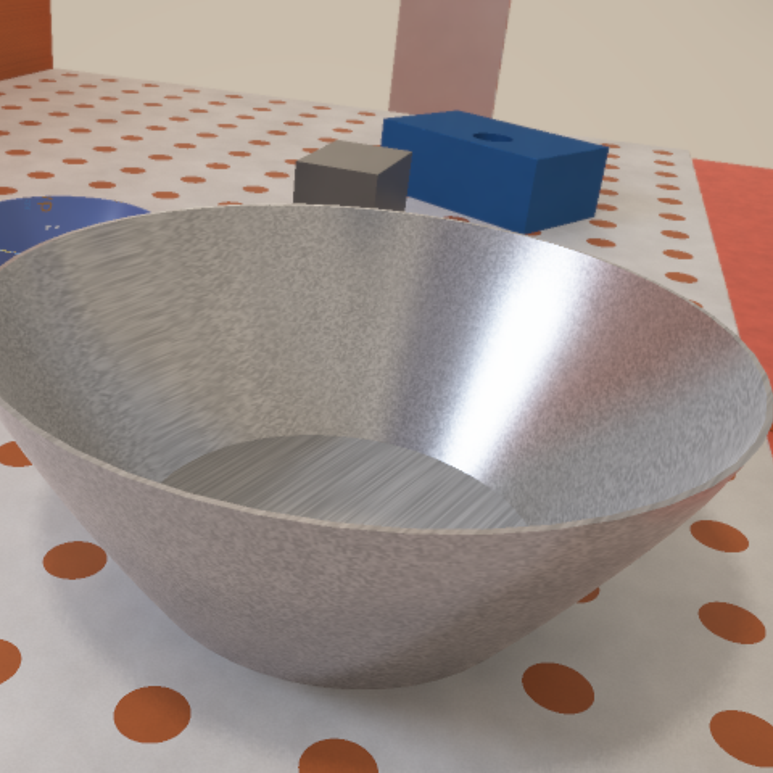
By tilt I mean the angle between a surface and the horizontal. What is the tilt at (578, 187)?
90°
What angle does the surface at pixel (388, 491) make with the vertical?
90°
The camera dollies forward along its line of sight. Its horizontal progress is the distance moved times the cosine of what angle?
26°
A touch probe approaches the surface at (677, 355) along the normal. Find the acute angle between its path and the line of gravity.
64°
